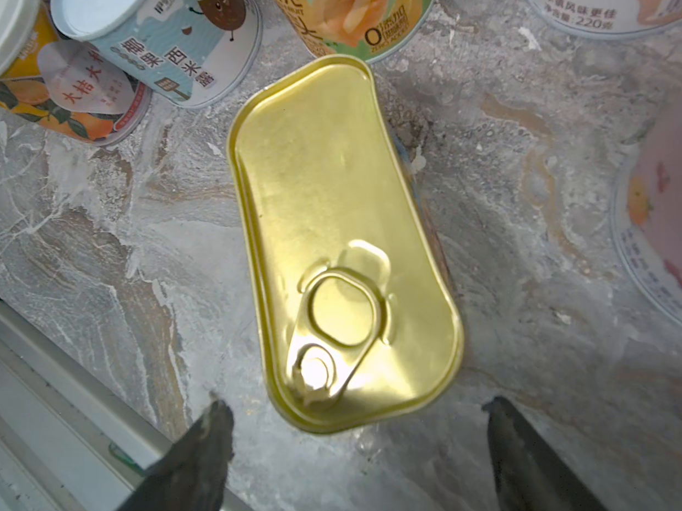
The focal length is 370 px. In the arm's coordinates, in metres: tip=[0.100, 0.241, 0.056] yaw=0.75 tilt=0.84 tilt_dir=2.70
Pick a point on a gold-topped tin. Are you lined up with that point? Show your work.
Gold-topped tin: at (340, 238)
Spot straight below the gripper: (353, 419)
Offset right in the picture ≈ -0.003 m
Offset up in the picture ≈ 0.044 m
Picture right, in the arm's axes = (cos(yaw), sin(yaw)) = (cos(0.75), sin(0.75)) = (0.732, 0.682)
Picture up, in the arm's axes = (-sin(yaw), cos(yaw)) = (-0.682, 0.732)
Move = offset right × picture right + offset up × picture up = -0.003 × (0.732, 0.682) + 0.044 × (-0.682, 0.732) = (-0.032, 0.030) m
Target = tip + move = (0.100, 0.241) + (-0.032, 0.030) = (0.068, 0.271) m
Distance to move = √((-0.032)² + 0.030²) = 0.044 m
Lined up (within 0.02 m)? 0.044 ≥ 0.02, so no
